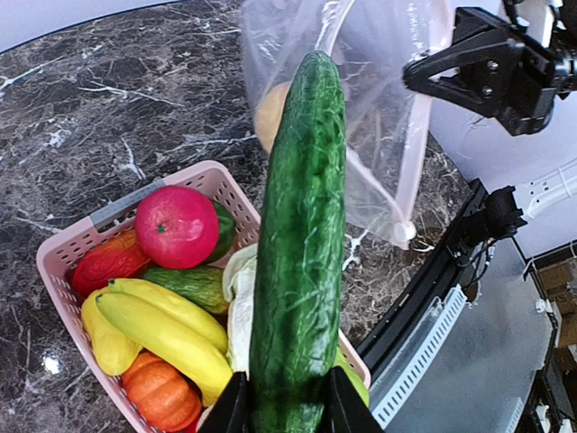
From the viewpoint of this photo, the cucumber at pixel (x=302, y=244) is 9.0 centimeters away.
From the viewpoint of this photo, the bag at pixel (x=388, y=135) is 21.2 centimeters away.
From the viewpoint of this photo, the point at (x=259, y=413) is 7.8 centimeters away.
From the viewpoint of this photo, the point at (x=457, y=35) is 16.1 centimeters away.
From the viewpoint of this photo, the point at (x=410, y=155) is 20.1 centimeters away.
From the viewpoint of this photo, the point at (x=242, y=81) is 48.9 centimeters away.
